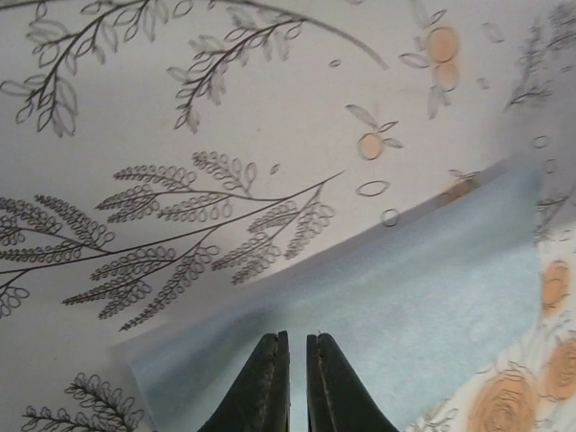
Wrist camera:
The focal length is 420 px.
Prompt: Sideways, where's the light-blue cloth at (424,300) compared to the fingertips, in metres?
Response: 0.042 m right

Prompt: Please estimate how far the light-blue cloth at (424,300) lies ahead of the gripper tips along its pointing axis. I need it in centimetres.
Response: 3.8 cm

